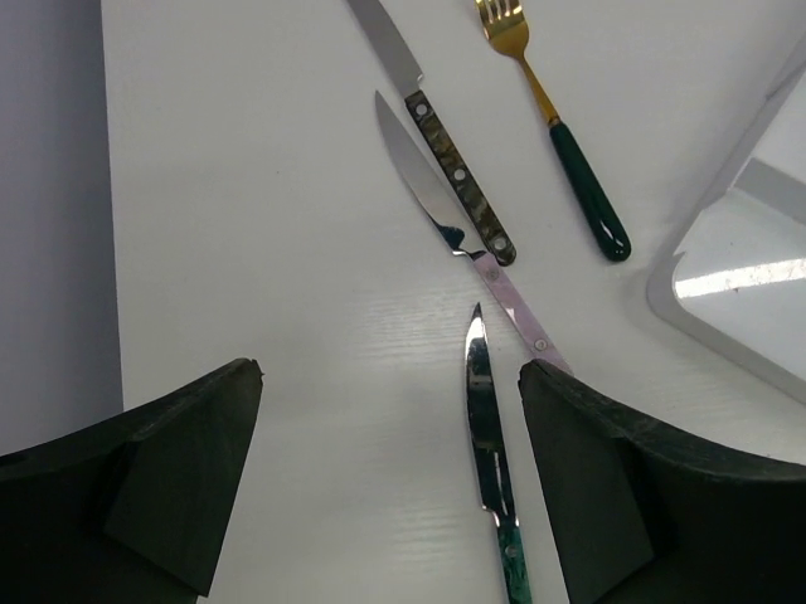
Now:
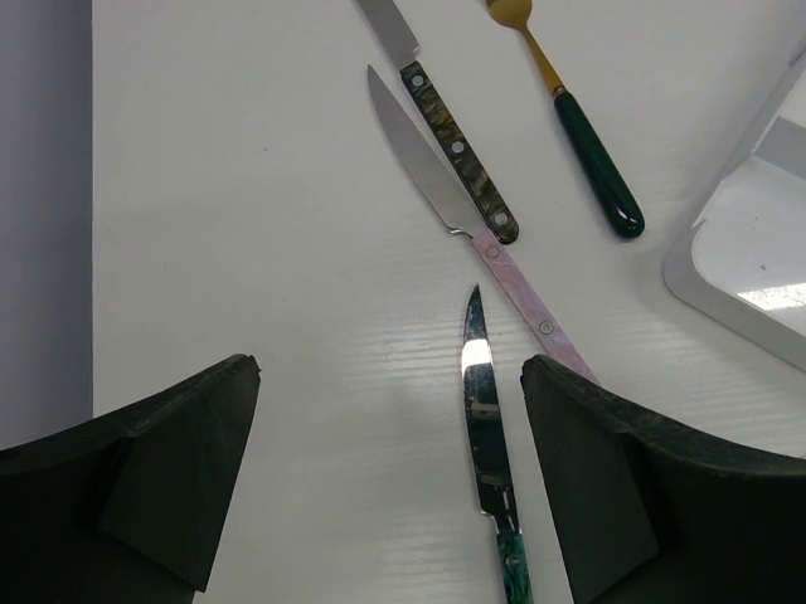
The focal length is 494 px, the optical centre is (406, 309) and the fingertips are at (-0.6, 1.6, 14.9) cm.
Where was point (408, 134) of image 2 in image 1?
[414, 159]
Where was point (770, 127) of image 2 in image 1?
[745, 166]
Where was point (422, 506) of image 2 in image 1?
[429, 500]
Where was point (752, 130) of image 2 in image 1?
[730, 163]
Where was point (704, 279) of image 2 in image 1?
[683, 302]
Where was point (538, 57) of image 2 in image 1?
[535, 87]
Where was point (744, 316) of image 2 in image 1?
[717, 334]
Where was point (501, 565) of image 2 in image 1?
[500, 555]
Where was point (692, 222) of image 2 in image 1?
[674, 248]
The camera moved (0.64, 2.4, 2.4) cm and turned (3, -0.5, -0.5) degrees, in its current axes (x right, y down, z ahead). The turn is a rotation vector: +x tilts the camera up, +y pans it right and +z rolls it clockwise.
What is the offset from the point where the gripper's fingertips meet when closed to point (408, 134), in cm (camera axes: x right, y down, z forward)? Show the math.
Match in image 1: (414, 159)
Lens distortion: small
With the camera's turn undone = (414, 159) rotated by (-3, 0.5, 0.5) degrees = (419, 187)
Shift in y = 187 - 134 = 53 px
Pixels from centre = 187 - 309 = -122 px
Depth = (focal length * move down - pixels from centre * move ahead) / shift = (494 * 2.4 - (-122) * 2.4) / 53 = (1185.6 - (-292.8)) / 53 = 1478.4 / 53 = 27.9 cm
Right of the camera = (x - centre x) * depth / focal length = (408 - 406) * 27.9 / 494 = 0.1 cm
Down from the camera = (y - centre y) * depth / focal length = (134 - 309) * 27.9 / 494 = -9.9 cm
From the fingertips = (right, down, depth) - fingertips = (0.1, -9.9, 27.9) - (-0.6, 1.6, 14.9) = (0.7, -11.5, 13.0) cm
Would the fingertips close on that exact spot? no
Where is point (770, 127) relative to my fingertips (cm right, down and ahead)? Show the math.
Match in image 1: (745, 166)
Lens distortion: small
With the camera's turn undone = (745, 166) rotated by (-3, 0.5, 0.5) degrees = (748, 196)
Shift in y = 196 - 127 = 69 px
Pixels from centre = 196 - 309 = -113 px
Depth = (focal length * move down - pixels from centre * move ahead) / shift = (494 * 2.4 - (-113) * 2.4) / 69 = (1185.6 - (-271.2)) / 69 = 1456.8 / 69 = 21.1 cm
Right of the camera ≈ 15.7 cm
Down from the camera ≈ -7.9 cm
From the fingertips = (right, down, depth) - fingertips = (15.7, -7.9, 21.1) - (-0.6, 1.6, 14.9) = (16.3, -9.5, 6.2) cm
Would the fingertips close on that exact spot? no
